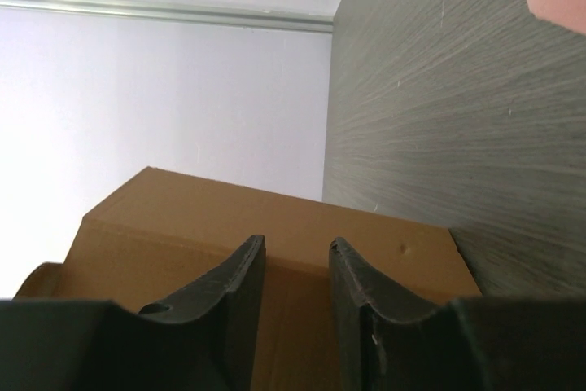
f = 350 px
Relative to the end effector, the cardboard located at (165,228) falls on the left.
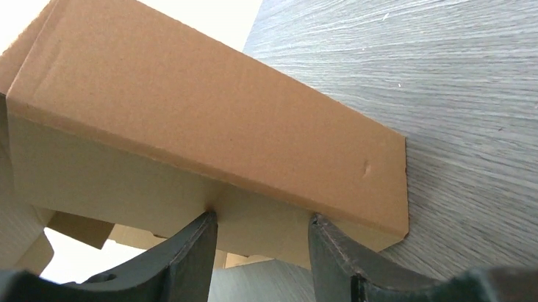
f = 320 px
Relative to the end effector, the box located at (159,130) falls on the left.
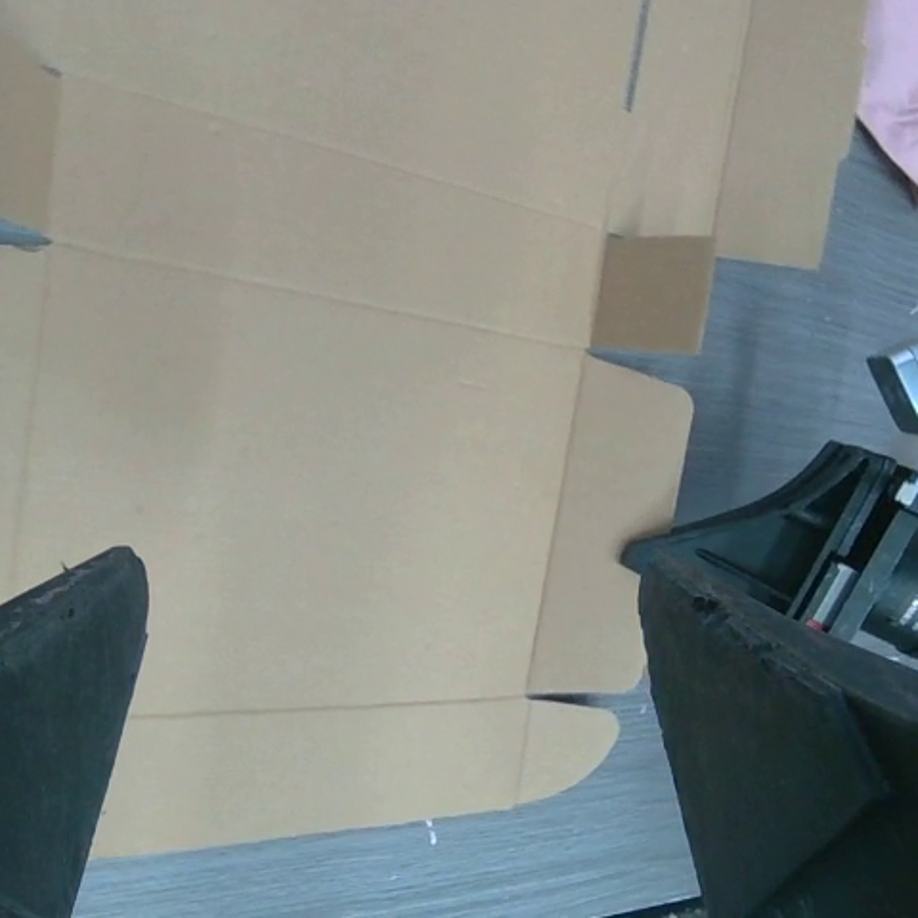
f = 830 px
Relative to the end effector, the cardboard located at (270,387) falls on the left.
